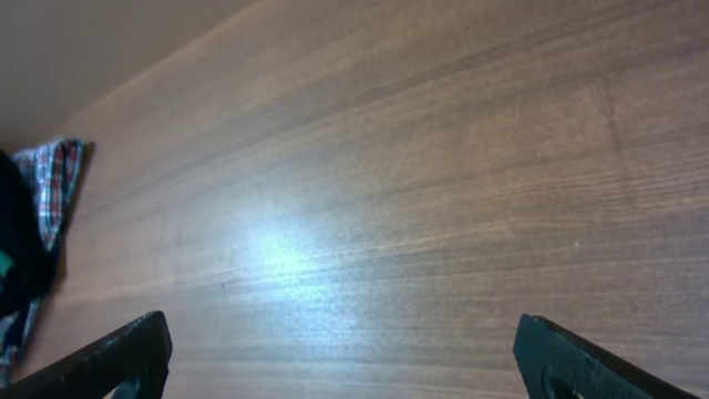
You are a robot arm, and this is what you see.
Relative to the spot at pixel (x=548, y=353), the spot at pixel (x=690, y=166) is further back by 135 mm.
Checking the spot at pixel (x=78, y=222) against the spot at pixel (x=244, y=379), the farther from the camera turns out to be the spot at pixel (x=78, y=222).
Checking the spot at pixel (x=131, y=162) against the spot at pixel (x=448, y=174), the one with less depth is the spot at pixel (x=448, y=174).
The camera sees the spot at pixel (x=299, y=365) at a depth of 306 mm.
The vector from the spot at pixel (x=78, y=222) to the spot at pixel (x=448, y=174) has a length of 593 mm.
